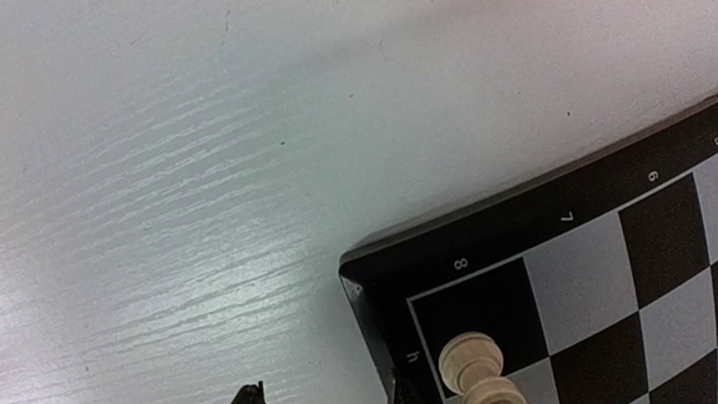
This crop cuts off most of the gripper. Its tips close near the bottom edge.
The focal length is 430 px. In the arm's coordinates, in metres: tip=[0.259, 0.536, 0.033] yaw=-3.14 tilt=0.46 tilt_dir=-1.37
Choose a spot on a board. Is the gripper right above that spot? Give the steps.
Board: at (595, 271)
Spot straight below the gripper: (335, 354)
Error right in the image ≈ 0.073 m
Error up in the image ≈ 0.027 m
Image right, in the arm's axes = (cos(yaw), sin(yaw)) = (cos(-3.14), sin(-3.14)) = (-1.000, -0.002)
Image up, in the arm's axes = (-sin(yaw), cos(yaw)) = (0.002, -1.000)
Move = error right * image right + error up * image up = 0.073 * (-1.000, -0.002) + 0.027 * (0.002, -1.000) = (-0.073, -0.027) m
Goal = tip + move = (0.259, 0.536) + (-0.073, -0.027) = (0.186, 0.509) m
Length of the move = sqrt((-0.073)^2 + (-0.027)^2) = 0.078 m
Lined up (within 0.02 m)? 0.078 >= 0.02, so no
